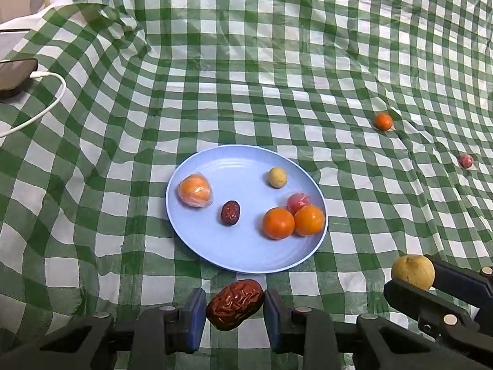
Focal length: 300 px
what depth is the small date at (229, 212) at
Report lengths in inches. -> 13.8 inches
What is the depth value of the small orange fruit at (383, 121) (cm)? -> 52.5 centimeters
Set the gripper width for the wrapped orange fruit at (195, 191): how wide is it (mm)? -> 40 millimeters
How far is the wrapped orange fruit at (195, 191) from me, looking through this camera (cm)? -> 34.3 centimeters
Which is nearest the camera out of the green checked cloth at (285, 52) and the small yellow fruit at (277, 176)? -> the small yellow fruit
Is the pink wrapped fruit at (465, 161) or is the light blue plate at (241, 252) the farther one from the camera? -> the pink wrapped fruit
